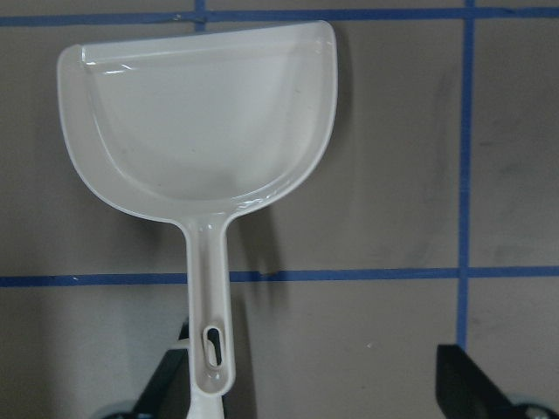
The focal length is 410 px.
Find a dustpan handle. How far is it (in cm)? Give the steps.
Pixel: (212, 351)
Opposite edges: (202, 217), (213, 396)
Apparent span = sqrt((213 - 202)^2 + (396 - 217)^2) = 179 px
Real span ≈ 13.6 cm
Distance = focal length * real span / apparent span = 410 * 13.6 / 179 = 31.2 cm
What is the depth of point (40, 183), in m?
0.401
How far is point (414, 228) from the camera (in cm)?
41.4
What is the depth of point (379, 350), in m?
0.422
